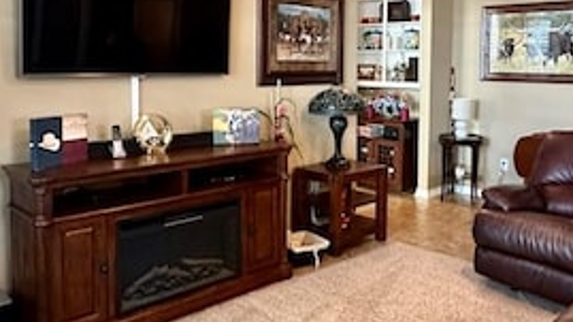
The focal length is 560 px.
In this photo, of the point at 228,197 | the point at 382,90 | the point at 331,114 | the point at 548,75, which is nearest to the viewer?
the point at 228,197

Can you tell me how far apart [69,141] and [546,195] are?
2.91 m

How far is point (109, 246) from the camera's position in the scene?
9.42 feet

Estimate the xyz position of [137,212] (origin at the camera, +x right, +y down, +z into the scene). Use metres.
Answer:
(-0.76, 0.25, 2.96)

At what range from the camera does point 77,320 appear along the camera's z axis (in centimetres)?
281

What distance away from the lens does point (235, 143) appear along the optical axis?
363 centimetres

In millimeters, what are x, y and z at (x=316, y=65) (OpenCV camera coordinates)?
(246, -786, 4421)

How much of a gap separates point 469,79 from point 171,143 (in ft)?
12.0

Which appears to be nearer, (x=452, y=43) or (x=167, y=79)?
(x=167, y=79)

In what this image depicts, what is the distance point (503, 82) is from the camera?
5596 millimetres

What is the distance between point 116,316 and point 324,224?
5.97 ft

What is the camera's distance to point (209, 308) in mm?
3332

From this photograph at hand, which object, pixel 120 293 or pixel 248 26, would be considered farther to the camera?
pixel 248 26

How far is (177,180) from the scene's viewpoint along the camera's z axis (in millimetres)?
3132

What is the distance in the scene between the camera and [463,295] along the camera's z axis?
11.4 feet

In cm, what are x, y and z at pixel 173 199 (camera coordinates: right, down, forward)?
(-60, 19, 309)

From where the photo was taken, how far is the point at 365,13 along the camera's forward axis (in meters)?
6.42

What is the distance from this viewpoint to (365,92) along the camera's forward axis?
21.7 feet

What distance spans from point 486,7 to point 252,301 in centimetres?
397

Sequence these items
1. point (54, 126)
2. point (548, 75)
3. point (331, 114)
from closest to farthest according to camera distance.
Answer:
point (54, 126)
point (331, 114)
point (548, 75)

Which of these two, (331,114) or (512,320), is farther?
(331,114)

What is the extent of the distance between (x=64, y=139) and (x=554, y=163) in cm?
309

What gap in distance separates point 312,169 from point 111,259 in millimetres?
1735
